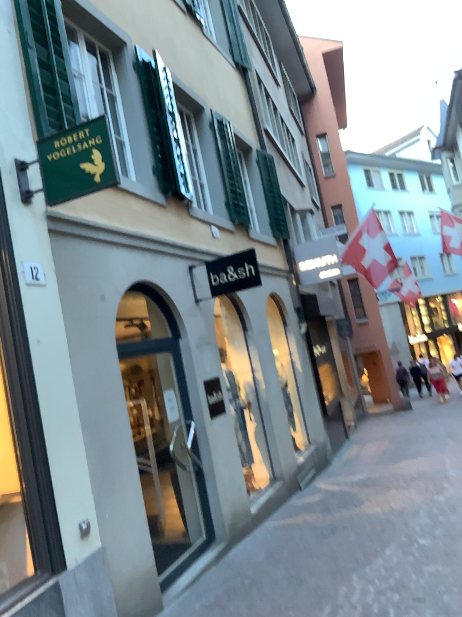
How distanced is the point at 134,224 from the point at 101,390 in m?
1.62

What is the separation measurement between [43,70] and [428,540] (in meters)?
4.83

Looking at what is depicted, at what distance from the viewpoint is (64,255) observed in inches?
149

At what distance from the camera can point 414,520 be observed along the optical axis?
4.73 m

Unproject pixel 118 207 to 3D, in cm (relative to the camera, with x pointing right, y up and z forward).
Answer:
(-102, 86, 475)

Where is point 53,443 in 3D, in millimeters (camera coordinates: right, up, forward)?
(-1097, -877, 3219)

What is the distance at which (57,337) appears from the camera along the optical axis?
11.4 ft

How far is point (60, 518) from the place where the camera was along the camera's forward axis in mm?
3145

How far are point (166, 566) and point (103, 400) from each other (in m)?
1.66

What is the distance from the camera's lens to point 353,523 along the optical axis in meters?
4.95

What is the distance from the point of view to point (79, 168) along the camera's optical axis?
334 cm

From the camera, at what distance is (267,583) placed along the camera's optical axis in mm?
3977

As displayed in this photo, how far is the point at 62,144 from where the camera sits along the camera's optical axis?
3416 millimetres

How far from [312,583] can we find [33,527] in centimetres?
207

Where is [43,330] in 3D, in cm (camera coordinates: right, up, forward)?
(-121, -18, 336)

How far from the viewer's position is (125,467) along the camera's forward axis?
154 inches

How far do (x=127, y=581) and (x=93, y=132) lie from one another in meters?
3.07
